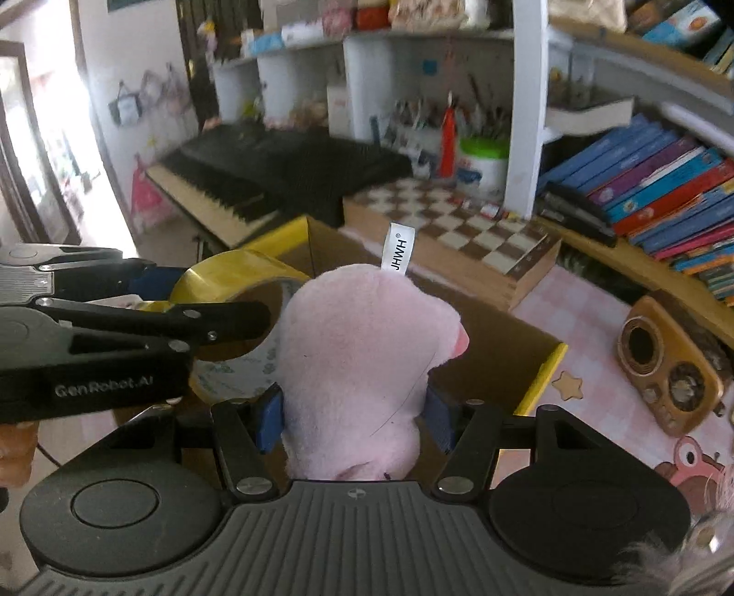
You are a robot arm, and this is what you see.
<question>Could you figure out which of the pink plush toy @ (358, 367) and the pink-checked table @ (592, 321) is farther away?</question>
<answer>pink-checked table</answer>
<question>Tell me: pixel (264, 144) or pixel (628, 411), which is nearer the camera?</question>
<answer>pixel (628, 411)</answer>
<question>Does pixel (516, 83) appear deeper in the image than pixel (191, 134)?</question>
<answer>no</answer>
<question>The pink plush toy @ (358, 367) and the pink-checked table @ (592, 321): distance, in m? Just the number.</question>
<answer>0.353</answer>
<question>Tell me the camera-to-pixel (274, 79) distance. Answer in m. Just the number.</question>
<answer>0.844</answer>
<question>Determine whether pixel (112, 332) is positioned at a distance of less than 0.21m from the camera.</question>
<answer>yes</answer>
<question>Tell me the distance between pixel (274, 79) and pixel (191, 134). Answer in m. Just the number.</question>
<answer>1.582</answer>
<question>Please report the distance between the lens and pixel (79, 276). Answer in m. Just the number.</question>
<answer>0.126</answer>
